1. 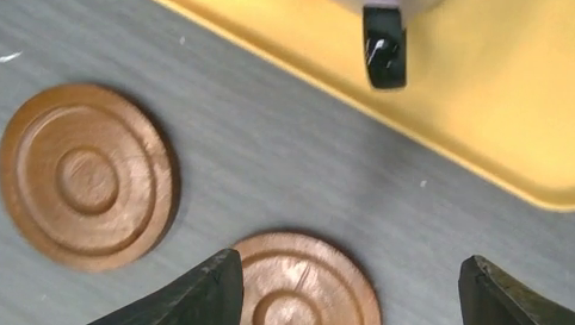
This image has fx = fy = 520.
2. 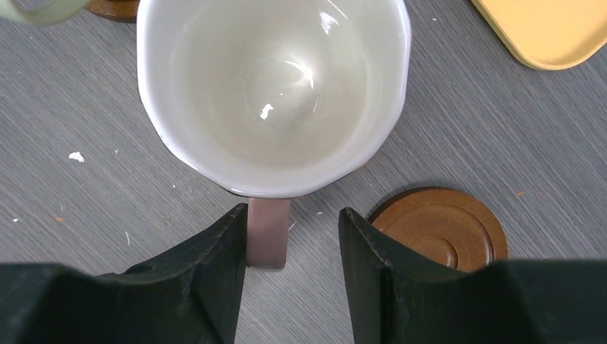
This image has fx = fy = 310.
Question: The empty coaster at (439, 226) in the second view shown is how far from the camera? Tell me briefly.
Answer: Estimated at 21.7 cm.

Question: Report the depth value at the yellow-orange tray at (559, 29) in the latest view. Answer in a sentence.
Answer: It's roughly 20.6 cm from the lens.

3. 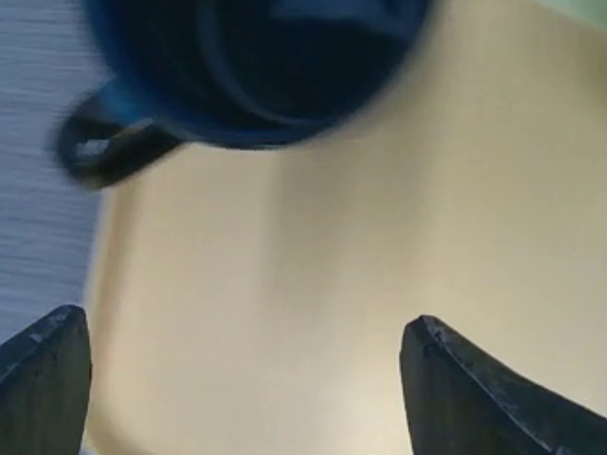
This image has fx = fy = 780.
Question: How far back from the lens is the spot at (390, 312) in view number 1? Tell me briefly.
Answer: About 28.5 cm.

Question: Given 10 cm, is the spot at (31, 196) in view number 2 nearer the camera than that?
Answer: no

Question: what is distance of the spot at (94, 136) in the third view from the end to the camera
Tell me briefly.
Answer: 31.1 cm, roughly.

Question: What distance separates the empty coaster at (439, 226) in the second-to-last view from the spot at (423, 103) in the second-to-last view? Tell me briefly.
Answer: roughly 8.6 cm

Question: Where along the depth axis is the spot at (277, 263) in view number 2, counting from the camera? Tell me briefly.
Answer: Depth: 12.6 cm.

